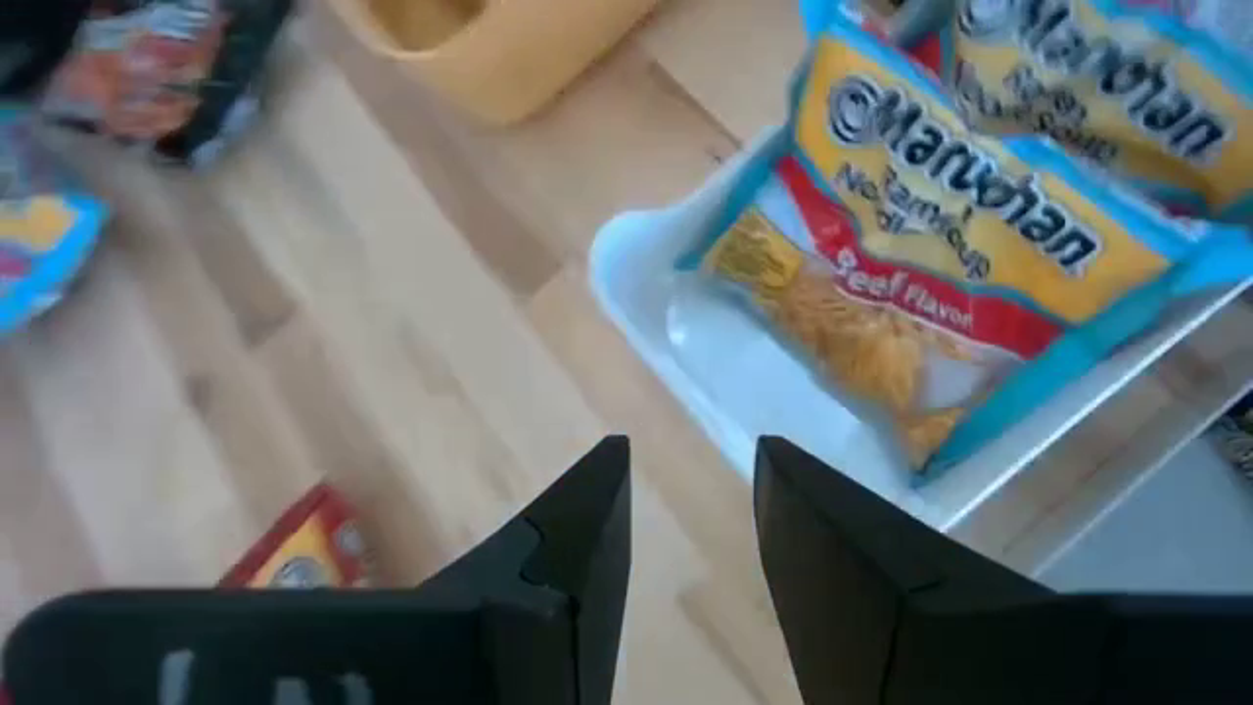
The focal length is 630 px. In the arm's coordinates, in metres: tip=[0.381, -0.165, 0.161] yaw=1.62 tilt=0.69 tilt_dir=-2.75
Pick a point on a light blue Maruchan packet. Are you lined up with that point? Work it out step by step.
Light blue Maruchan packet: pixel (53, 214)
Where the gripper would land if lowered vertically: (764, 511)
Gap right in the picture ≈ -0.381 m
Gap up in the picture ≈ 0.162 m
Picture right, in the arm's axes = (cos(yaw), sin(yaw)) = (cos(1.62), sin(1.62)) = (-0.049, 0.999)
Picture up, in the arm's axes = (-sin(yaw), cos(yaw)) = (-0.999, -0.049)
Move = gap right × picture right + gap up × picture up = -0.381 × (-0.049, 0.999) + 0.162 × (-0.999, -0.049) = (-0.143, -0.389) m
New position = tip + move = (0.381, -0.165) + (-0.143, -0.389) = (0.238, -0.554) m
Length of the move = √((-0.143)² + (-0.389)²) = 0.414 m
Lined up (within 0.02 m)? 0.414 ≥ 0.02, so no
